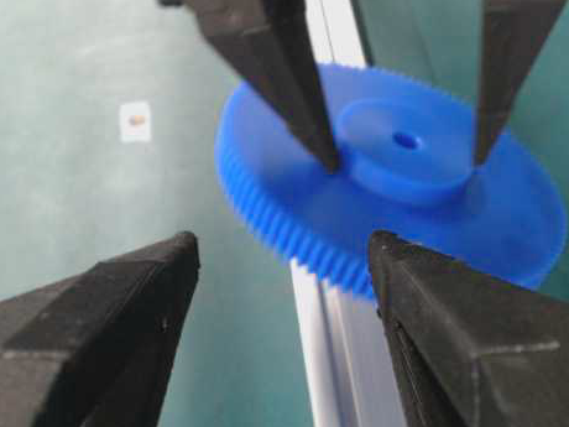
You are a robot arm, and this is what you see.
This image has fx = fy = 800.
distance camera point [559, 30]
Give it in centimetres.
Point [559, 30] sits about 50.0 cm away.
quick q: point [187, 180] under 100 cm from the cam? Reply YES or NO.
YES
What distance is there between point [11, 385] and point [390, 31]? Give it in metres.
Around 0.460 m, point to point.
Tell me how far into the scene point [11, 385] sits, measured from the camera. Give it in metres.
The depth is 0.080 m.
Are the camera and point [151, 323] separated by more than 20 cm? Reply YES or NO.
NO
